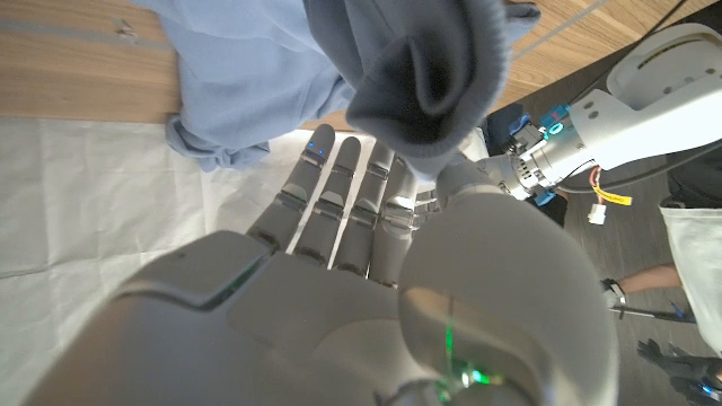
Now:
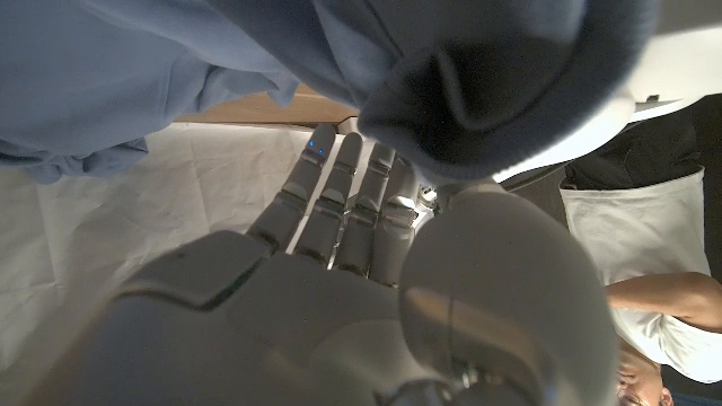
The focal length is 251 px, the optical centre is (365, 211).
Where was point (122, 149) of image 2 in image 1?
[254, 149]
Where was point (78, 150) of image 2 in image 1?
[238, 145]
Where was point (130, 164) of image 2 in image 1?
[257, 160]
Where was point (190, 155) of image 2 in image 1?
[296, 155]
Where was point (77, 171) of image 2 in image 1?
[226, 164]
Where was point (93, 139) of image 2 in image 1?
[249, 137]
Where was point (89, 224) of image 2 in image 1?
[229, 204]
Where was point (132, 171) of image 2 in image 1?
[257, 166]
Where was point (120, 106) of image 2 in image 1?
[272, 113]
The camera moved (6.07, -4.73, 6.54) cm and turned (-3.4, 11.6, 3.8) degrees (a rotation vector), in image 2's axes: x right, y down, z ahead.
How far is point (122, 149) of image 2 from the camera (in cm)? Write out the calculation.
Match in image 1: (254, 149)
Lens distortion: small
With the camera's turn undone = (254, 149) rotated by (3.4, -11.6, -3.8) degrees = (178, 134)
Disparity in x = 178 - 122 = 56 px
Pixels from centre = 178 - 365 = -187 px
Depth = (focal length · move right - pixels from centre · move ahead) / disparity = (251 · 6.07 - (-187) · 6.54) / 56 = (1523.57 - (-1222.98)) / 56 = 2746.55 / 56 = 49.0 cm
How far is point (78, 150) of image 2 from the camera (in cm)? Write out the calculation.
Match in image 1: (238, 145)
Lens distortion: small
With the camera's turn undone = (238, 145) rotated by (3.4, -11.6, -3.8) degrees = (157, 130)
Disparity in x = 157 - 78 = 79 px
Pixels from centre = 157 - 365 = -208 px
Depth = (focal length · move right - pixels from centre · move ahead) / disparity = (251 · 6.07 - (-208) · 6.54) / 79 = (1523.57 - (-1360.32)) / 79 = 2883.89 / 79 = 36.5 cm
